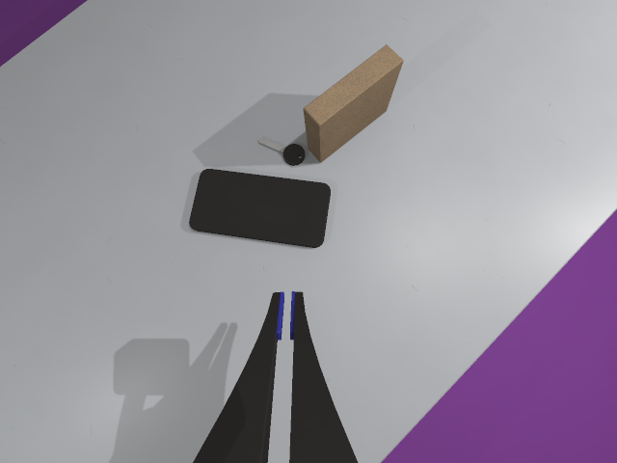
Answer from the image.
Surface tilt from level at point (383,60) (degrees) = 0
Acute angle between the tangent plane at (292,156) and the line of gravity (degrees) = 90
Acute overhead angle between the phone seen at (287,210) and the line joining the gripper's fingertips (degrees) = 10
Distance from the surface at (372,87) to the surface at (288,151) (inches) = 4
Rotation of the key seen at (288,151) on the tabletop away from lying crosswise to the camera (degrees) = 35
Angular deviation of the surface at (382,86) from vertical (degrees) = 0
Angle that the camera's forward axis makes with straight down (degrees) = 12
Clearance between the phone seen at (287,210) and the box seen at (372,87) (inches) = 1
